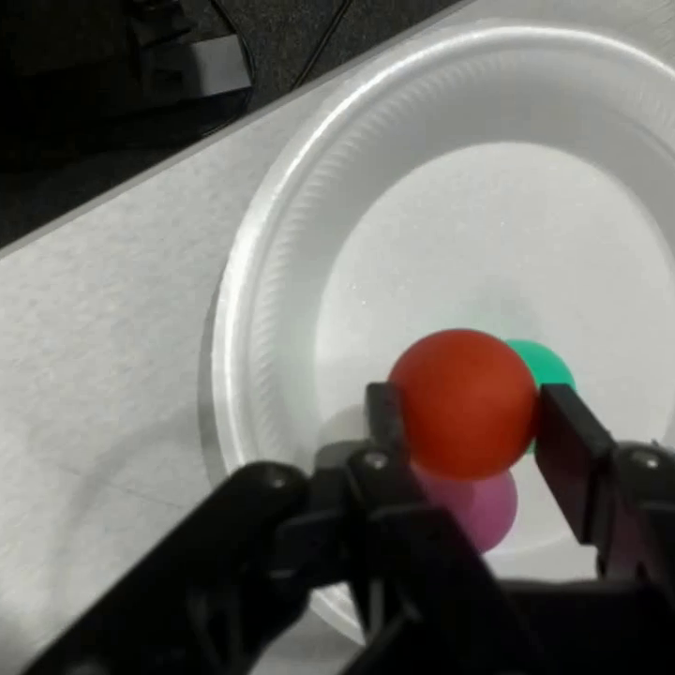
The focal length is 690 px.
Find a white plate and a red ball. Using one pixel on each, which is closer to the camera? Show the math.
White plate: at (517, 181), depth ≈ 25.1 cm
Red ball: at (462, 381), depth ≈ 16.3 cm
Compare the depths: 16.3 < 25.1
Answer: red ball
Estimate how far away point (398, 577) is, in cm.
9.0
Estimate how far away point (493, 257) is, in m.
0.252
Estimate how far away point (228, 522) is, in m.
0.108
